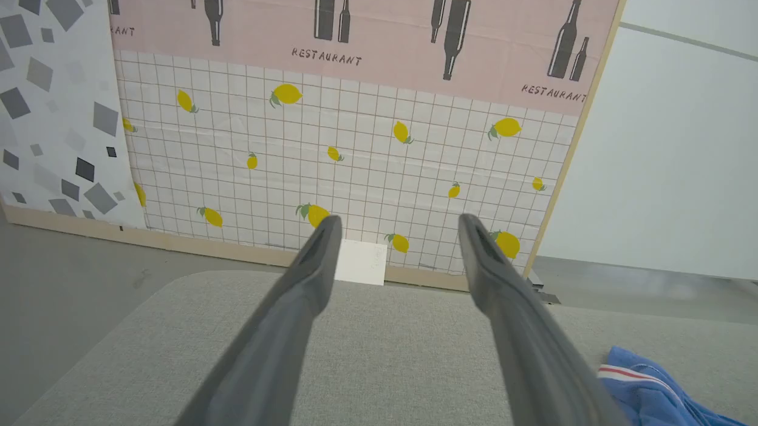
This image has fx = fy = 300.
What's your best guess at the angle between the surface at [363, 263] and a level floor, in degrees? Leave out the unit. 5
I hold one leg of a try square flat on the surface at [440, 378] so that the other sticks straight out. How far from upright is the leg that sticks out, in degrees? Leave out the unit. 0
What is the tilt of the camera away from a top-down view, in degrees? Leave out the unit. 68
